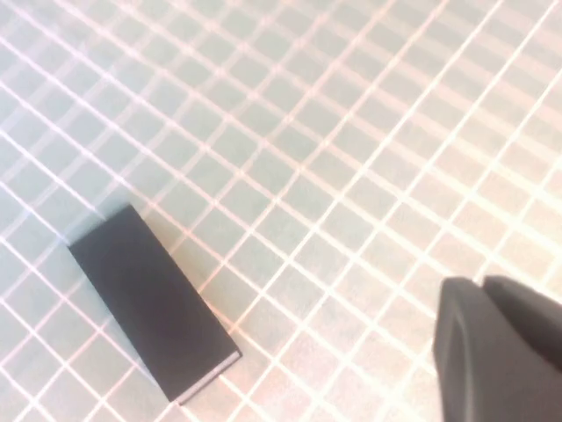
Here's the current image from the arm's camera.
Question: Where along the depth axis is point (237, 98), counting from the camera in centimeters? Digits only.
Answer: 58.7

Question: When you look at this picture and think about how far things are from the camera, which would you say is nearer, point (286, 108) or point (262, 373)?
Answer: point (262, 373)

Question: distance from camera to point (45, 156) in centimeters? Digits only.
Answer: 57.5

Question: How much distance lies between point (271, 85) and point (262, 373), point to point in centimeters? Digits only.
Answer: 30.7

